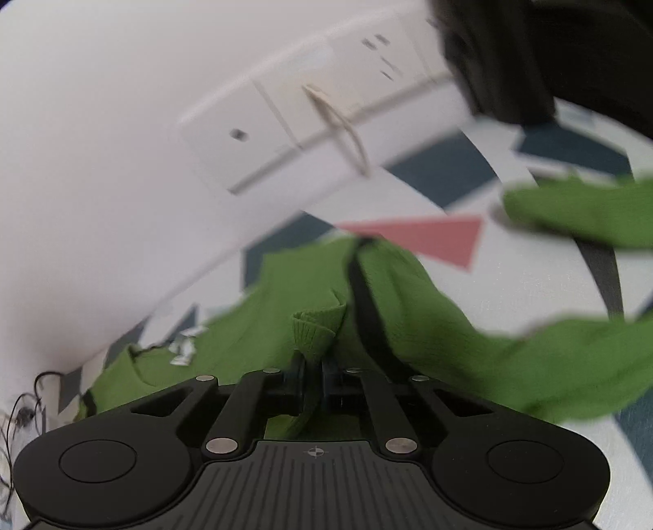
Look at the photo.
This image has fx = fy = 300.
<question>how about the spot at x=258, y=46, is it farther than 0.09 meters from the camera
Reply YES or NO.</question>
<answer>YES</answer>
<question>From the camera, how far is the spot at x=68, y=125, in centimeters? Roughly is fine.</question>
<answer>22</answer>
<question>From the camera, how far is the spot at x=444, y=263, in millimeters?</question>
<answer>194</answer>
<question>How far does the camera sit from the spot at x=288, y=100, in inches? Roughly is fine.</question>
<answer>10</answer>
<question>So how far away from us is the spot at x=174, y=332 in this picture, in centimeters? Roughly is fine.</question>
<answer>31</answer>
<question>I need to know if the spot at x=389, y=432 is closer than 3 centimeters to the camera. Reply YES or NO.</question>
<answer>NO</answer>
